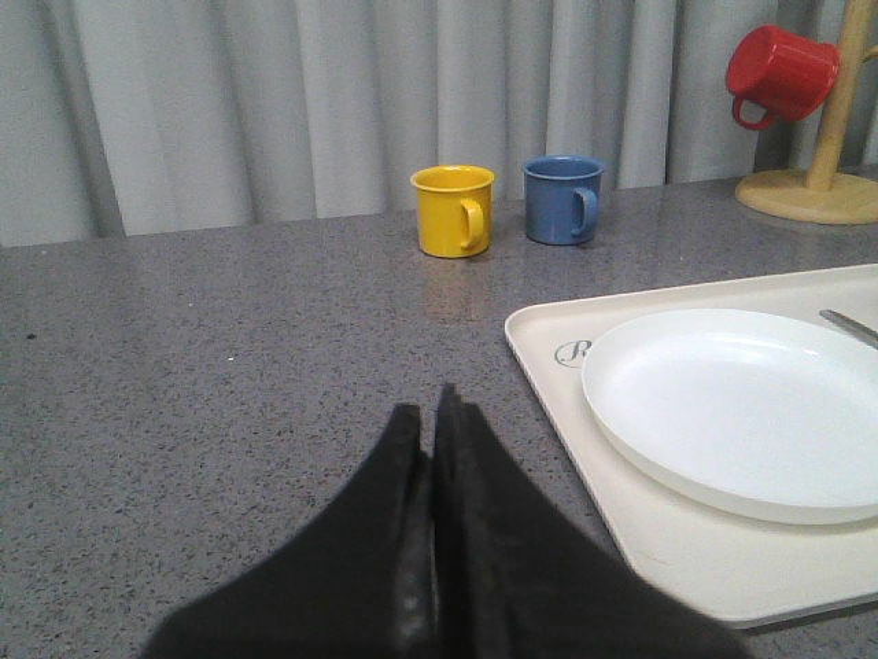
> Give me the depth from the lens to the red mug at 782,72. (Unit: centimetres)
Approximately 61.6 cm.
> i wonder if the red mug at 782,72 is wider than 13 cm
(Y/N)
N
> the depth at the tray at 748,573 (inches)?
It's about 11.3 in away.
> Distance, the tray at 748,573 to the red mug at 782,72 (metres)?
It comes to 0.494 m.
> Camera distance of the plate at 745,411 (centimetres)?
38.5 cm, roughly.
